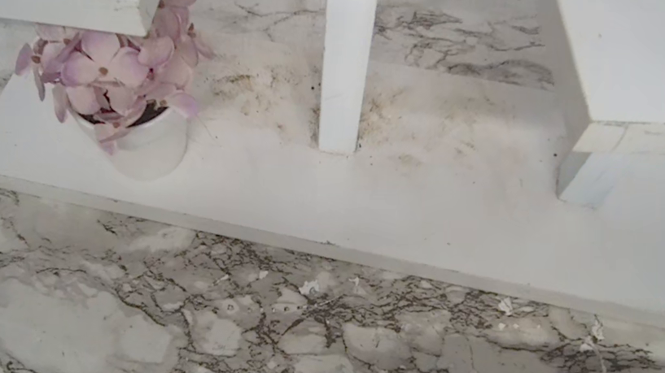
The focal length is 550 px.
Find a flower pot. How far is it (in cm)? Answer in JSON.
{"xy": [147, 154], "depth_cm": 32.0}
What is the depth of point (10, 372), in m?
0.308
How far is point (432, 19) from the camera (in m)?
0.446
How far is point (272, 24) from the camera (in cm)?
43.5
